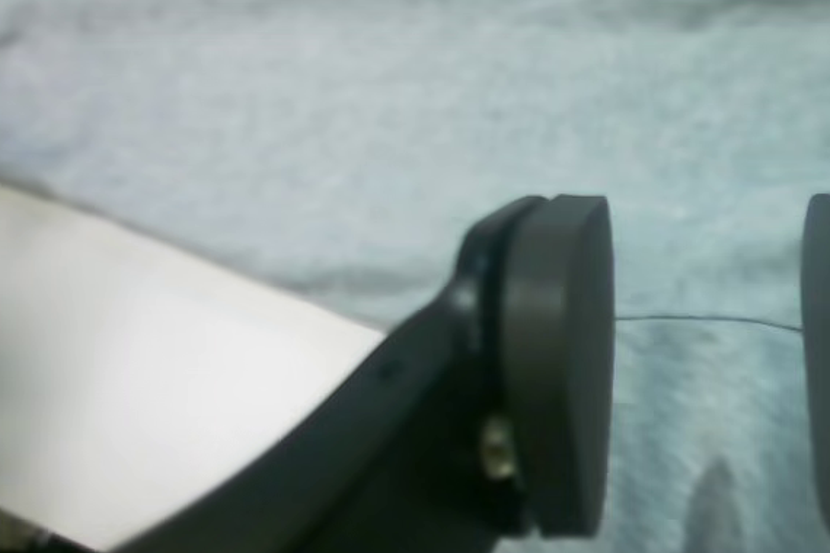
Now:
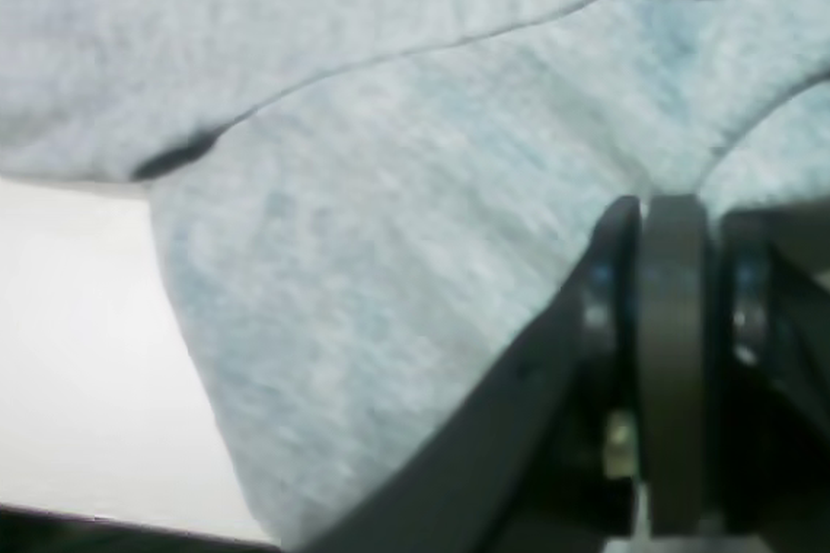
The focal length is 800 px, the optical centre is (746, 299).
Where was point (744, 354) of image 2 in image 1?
on the gripper
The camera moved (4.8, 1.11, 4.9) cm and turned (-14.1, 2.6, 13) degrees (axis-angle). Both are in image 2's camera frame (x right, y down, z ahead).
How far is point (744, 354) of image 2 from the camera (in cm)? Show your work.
In image 1: it moves with the camera, so can't triangulate
Depth by eye ≈ 9.2 cm
